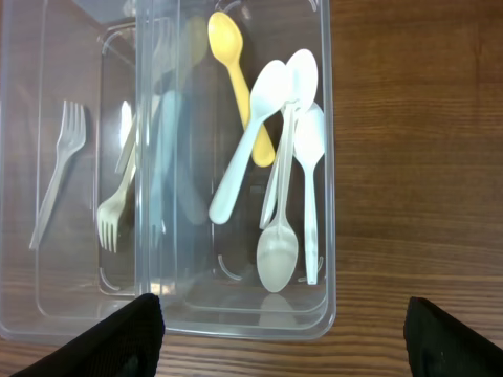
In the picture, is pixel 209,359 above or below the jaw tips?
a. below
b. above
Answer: a
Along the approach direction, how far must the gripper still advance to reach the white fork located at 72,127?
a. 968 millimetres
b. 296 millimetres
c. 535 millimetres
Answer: b
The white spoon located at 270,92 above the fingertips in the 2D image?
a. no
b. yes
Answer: b
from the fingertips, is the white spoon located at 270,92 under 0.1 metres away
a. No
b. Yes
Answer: a
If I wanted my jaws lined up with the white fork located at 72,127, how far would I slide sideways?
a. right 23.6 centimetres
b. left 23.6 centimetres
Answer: b
